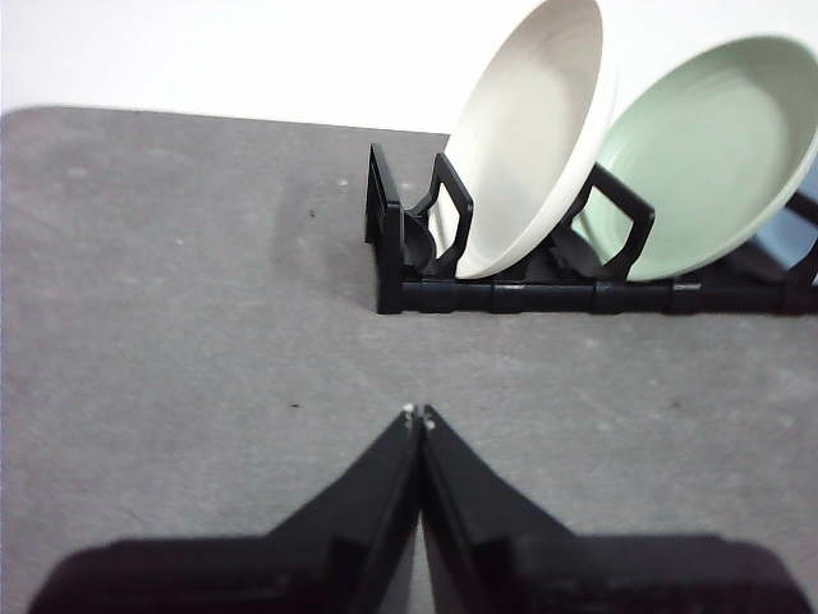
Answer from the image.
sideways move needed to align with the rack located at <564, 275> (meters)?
Right: 0.109 m.
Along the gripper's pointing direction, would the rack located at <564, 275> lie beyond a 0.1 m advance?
Yes.
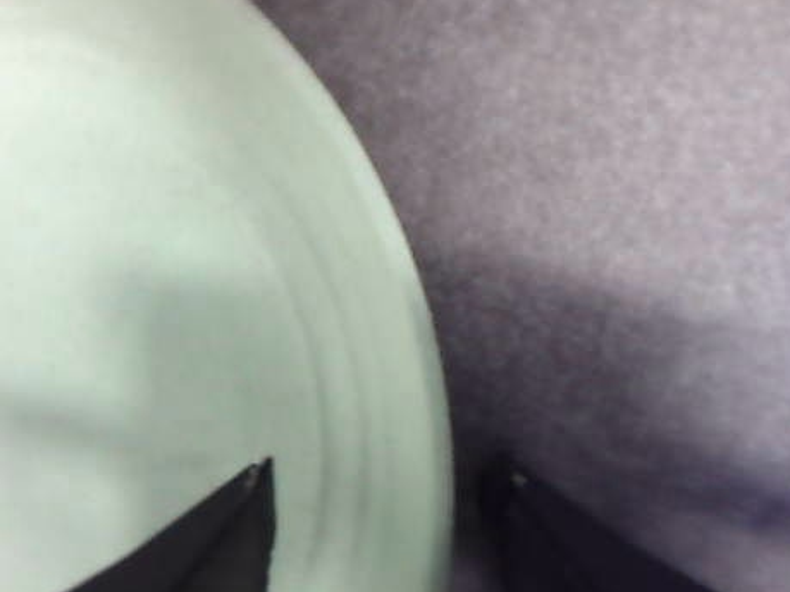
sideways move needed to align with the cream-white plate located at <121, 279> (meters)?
Left: 0.050 m.
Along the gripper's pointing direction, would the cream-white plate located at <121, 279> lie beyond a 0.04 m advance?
No.
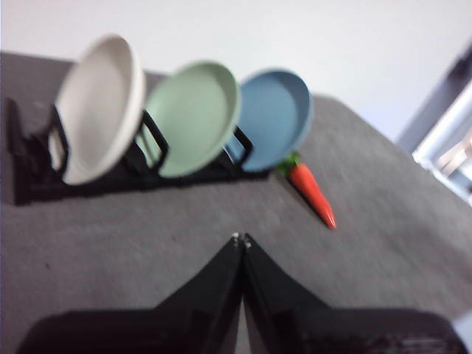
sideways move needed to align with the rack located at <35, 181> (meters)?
Left: 0.256 m.
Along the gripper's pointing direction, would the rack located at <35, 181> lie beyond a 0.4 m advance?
No.
